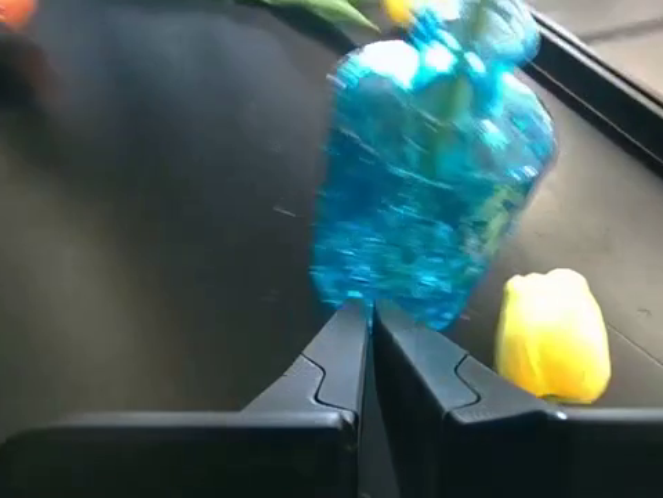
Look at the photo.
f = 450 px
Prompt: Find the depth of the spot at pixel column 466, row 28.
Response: 9.9 centimetres

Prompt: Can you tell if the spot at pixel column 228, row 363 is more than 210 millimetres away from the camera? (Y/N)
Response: N

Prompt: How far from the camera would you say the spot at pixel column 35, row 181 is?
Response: 20.1 centimetres

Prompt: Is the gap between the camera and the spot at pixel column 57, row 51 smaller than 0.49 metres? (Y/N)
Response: Y

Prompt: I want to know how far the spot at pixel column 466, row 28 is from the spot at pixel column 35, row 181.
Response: 19.3 centimetres

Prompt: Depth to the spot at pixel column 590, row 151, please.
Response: 24.9 centimetres

